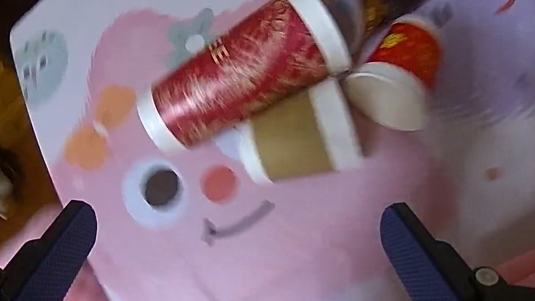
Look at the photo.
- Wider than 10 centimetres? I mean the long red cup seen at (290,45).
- No.
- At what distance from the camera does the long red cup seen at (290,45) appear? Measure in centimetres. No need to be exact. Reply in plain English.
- The long red cup seen at (290,45) sits 31 centimetres from the camera.
